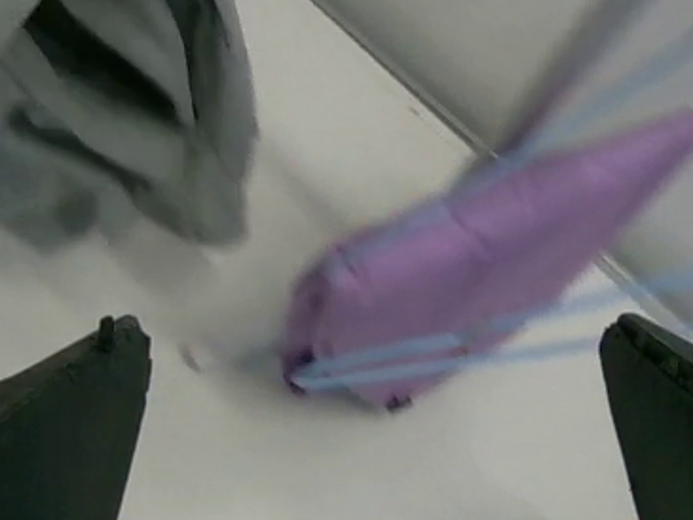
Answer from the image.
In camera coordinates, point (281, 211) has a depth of 28.0 in.
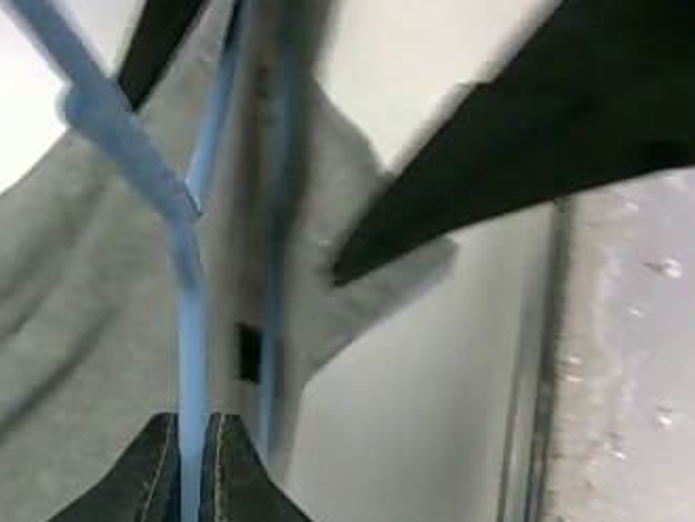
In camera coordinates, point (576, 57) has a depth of 5.6 in.
